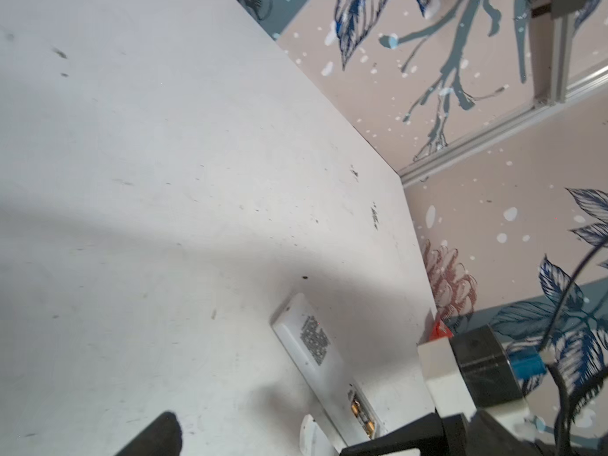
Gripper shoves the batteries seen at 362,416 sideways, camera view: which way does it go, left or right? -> right
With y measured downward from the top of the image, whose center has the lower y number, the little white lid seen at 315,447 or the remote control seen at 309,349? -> the remote control
